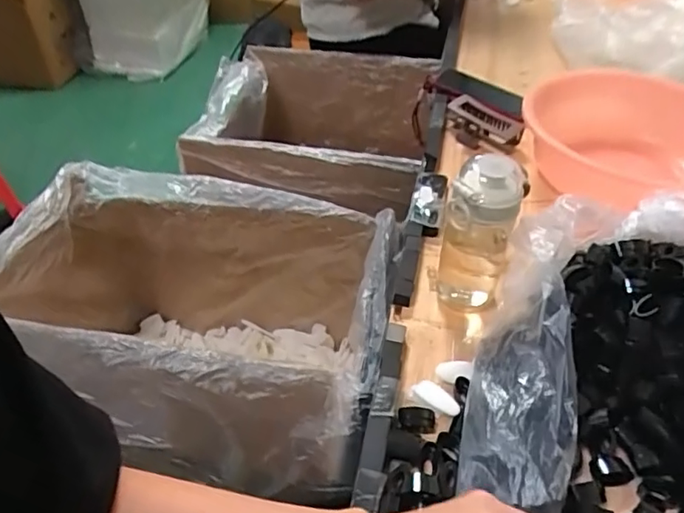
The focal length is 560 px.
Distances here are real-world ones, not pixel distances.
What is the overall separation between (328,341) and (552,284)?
0.69 m

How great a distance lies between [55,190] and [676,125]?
98.3 cm

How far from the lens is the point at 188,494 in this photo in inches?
15.78

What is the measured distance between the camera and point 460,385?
1.821 feet

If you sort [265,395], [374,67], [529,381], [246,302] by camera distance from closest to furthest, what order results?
[529,381], [265,395], [246,302], [374,67]

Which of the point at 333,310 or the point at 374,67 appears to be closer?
the point at 333,310

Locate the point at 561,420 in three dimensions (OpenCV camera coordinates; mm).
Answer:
(178, 133, 456)

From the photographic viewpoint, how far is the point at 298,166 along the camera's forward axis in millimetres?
1053

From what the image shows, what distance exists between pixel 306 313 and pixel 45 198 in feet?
1.64

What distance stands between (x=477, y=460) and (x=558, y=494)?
64 millimetres

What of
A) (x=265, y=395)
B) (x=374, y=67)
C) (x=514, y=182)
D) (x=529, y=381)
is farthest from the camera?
(x=374, y=67)

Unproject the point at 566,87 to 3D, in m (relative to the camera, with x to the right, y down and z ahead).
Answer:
(0.349, -0.262, 0.876)

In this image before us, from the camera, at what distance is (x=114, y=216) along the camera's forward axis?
96.6 cm

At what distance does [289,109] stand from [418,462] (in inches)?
52.01

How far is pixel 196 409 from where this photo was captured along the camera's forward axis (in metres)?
0.67

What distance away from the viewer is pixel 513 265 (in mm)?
703

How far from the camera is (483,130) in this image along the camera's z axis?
0.90 metres

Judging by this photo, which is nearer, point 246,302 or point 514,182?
point 514,182

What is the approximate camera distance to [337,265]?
994mm

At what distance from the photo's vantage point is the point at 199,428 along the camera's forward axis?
692 mm

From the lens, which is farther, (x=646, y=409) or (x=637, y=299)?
(x=637, y=299)

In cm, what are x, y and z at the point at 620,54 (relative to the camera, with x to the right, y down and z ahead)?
(50.1, -36.3, 101.3)

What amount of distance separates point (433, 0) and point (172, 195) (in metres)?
1.46
